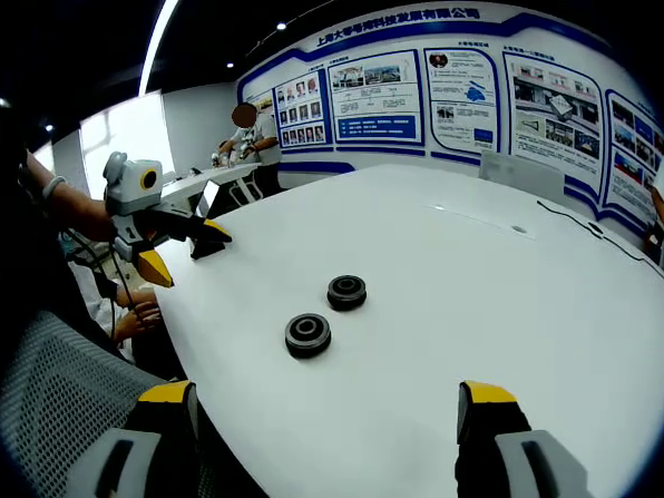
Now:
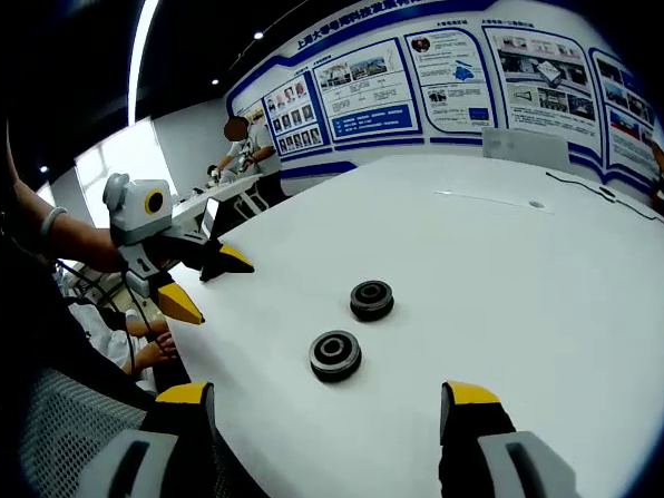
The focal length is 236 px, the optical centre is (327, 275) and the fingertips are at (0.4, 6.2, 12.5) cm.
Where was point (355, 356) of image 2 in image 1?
[325, 337]
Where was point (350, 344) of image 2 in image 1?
[322, 326]
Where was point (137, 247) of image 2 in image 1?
[128, 218]
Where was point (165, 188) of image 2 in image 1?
[159, 168]
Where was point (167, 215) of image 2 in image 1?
[158, 193]
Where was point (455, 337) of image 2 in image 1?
[419, 333]
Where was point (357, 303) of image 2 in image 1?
[333, 293]
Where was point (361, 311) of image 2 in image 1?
[336, 300]
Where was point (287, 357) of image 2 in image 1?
[264, 331]
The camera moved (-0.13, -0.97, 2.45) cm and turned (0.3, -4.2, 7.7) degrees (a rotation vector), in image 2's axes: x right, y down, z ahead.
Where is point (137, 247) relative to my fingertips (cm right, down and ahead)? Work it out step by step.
Match in image 1: (128, 218)
Lens distortion: too large to triangulate
Depth by eye ≈ 19.0 cm
Right of the camera ≈ -20.2 cm
Down from the camera ≈ -2.9 cm
From the fingertips = (right, down, depth) − fingertips = (-20.2, -2.9, 19.0) − (0.4, 6.2, 12.5) = (-20.6, -9.1, 6.5) cm
If I closed now, would that point be between the fingertips? no
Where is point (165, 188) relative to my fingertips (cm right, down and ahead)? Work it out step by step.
Match in image 1: (159, 168)
Lens distortion: too large to triangulate
Depth by eye ≈ 20.5 cm
Right of the camera ≈ -18.1 cm
Down from the camera ≈ -9.6 cm
From the fingertips = (right, down, depth) − fingertips = (-18.1, -9.6, 20.5) − (0.4, 6.2, 12.5) = (-18.5, -15.8, 8.0) cm
If I closed now, would that point be between the fingertips? no
